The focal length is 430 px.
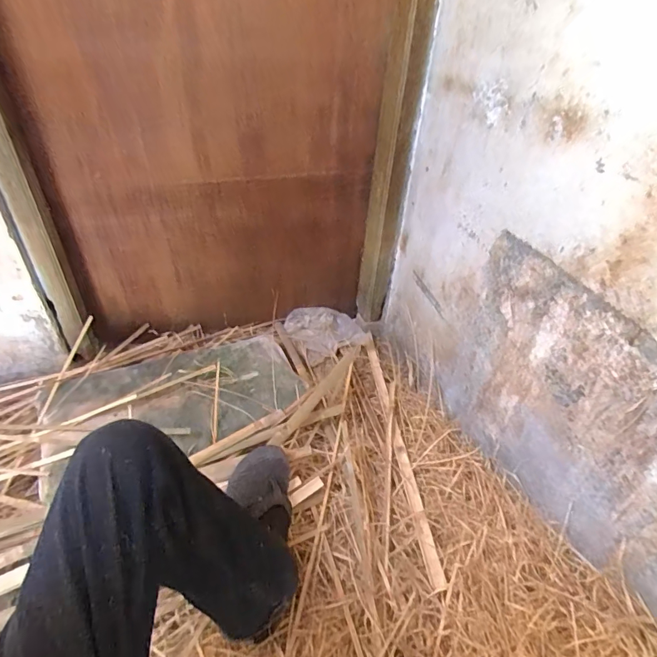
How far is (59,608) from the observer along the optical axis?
0.427 meters

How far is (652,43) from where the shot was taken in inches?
19.22

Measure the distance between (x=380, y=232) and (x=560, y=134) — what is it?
668 millimetres

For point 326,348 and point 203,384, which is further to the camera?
point 326,348

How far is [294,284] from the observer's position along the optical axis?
156.2 cm

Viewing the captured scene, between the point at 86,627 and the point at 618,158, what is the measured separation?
0.803 meters

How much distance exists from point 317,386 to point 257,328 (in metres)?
0.387

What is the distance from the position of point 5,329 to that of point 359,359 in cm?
90.7

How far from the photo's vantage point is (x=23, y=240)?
0.908 metres

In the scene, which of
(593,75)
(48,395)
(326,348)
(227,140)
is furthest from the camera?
(326,348)

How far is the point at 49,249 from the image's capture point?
3.197 ft

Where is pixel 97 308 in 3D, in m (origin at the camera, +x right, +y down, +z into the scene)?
(-0.592, -0.051, 1.094)

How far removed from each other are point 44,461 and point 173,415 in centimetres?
24.9

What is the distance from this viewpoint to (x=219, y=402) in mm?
990

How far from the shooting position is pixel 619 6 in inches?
20.19

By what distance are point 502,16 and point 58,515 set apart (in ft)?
3.104

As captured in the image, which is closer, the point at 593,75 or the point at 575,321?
the point at 593,75

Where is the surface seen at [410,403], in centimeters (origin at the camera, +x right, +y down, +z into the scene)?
(20.9, 19.1, 108.9)

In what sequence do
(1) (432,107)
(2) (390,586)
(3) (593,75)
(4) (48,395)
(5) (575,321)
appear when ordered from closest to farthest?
(3) (593,75)
(5) (575,321)
(2) (390,586)
(1) (432,107)
(4) (48,395)

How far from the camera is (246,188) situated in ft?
3.620

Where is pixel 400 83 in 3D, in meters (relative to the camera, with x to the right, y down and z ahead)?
(0.163, -0.555, 0.968)

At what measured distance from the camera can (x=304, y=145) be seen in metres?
1.197

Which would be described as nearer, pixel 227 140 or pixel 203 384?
pixel 203 384
